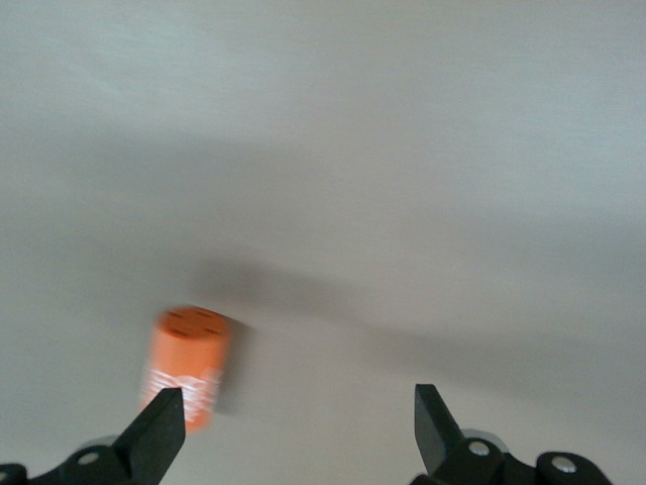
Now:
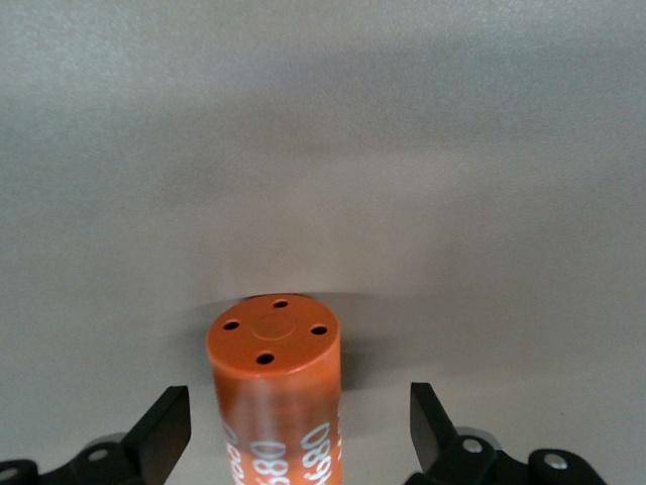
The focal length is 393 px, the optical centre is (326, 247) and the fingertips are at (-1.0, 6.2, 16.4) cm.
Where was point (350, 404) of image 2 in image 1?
[228, 392]
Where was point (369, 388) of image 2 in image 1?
[246, 386]
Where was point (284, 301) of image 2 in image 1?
[207, 314]
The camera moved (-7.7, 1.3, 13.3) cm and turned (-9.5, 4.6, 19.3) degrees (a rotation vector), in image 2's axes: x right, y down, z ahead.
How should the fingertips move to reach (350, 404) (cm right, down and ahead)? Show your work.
In image 1: (228, 392)
Lens distortion: small
Without the rotation = (228, 392) rotated by (9.5, -4.6, -19.3) degrees = (242, 353)
Disparity in x = 242 - 350 = -108 px
Pixels from centre = 242 - 326 = -84 px
Depth = (focal length × move right - pixels from centre × move ahead) / disparity = (393 × (-7.7) - (-84) × 13.3) / (-108) = (-3026.1 - (-1117.2)) / (-108) = -1908.9 / (-108) = 17.7 cm
Right of the camera = (x - centre x) × depth / focal length = (350 - 326) × 17.7 / 393 = 1.1 cm
Down from the camera = (y - centre y) × depth / focal length = (404 - 247) × 17.7 / 393 = 7.1 cm
Offset = (right, down, depth) - fingertips = (1.1, 7.1, 17.7) - (-1.0, 6.2, 16.4) = (2.1, 0.9, 1.3) cm
Is that point where the fingertips would close? maybe
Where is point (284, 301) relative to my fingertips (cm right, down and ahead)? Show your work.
In image 1: (207, 314)
Lens distortion: small
Without the rotation = (207, 314) rotated by (9.5, -4.6, -19.3) degrees = (194, 291)
Disparity in x = 194 - 284 = -90 px
Pixels from centre = 194 - 326 = -132 px
Depth = (focal length × move right - pixels from centre × move ahead) / disparity = (393 × (-7.7) - (-132) × 13.3) / (-90) = (-3026.1 - (-1755.6)) / (-90) = -1270.5 / (-90) = 14.1 cm
Right of the camera = (x - centre x) × depth / focal length = (284 - 326) × 14.1 / 393 = -1.5 cm
Down from the camera = (y - centre y) × depth / focal length = (301 - 247) × 14.1 / 393 = 1.9 cm
Offset = (right, down, depth) - fingertips = (-1.5, 1.9, 14.1) - (-1.0, 6.2, 16.4) = (-0.5, -4.3, -2.3) cm
Is that point where the fingertips would close? no
